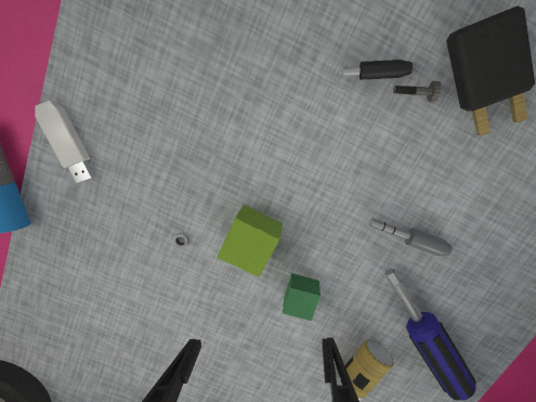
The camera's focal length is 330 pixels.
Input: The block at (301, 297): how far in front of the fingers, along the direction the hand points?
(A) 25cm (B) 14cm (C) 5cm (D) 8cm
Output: (D)
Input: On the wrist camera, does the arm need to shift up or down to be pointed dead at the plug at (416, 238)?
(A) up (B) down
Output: (A)
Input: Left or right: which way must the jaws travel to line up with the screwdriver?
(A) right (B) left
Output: (A)
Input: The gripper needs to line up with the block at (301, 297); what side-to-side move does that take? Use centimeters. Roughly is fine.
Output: Right by 2cm.
